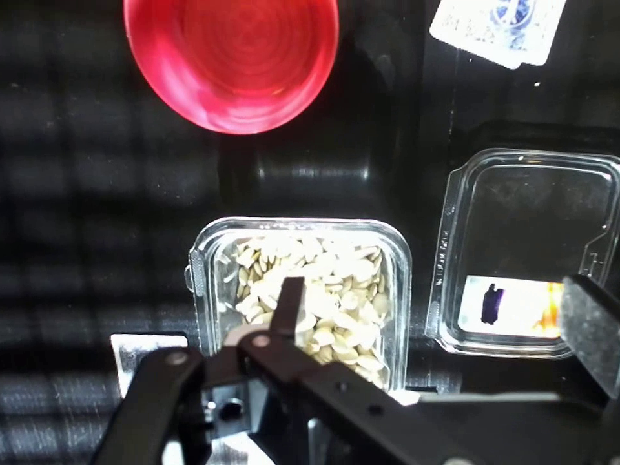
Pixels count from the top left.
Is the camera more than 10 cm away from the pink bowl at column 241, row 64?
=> Yes
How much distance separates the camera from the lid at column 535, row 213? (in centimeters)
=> Somewhere near 34.8 cm.
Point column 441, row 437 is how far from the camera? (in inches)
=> About 2.9 in.
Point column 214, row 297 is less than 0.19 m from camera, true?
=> No
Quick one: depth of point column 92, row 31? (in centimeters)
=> Close to 33.5 cm.
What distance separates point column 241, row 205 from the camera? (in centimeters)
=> Looks like 37.1 cm.
